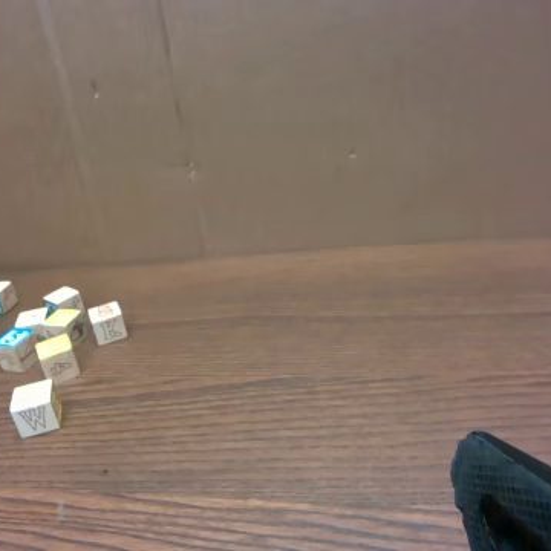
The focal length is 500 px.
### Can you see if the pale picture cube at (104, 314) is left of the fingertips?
yes

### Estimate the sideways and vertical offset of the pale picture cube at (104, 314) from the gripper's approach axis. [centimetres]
left 11.5 cm, down 17.1 cm

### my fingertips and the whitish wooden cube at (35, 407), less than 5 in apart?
no

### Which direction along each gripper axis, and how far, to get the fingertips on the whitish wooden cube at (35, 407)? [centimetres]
left 14.1 cm, down 18.0 cm, forward 23.0 cm

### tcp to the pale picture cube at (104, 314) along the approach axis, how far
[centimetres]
36.0 cm

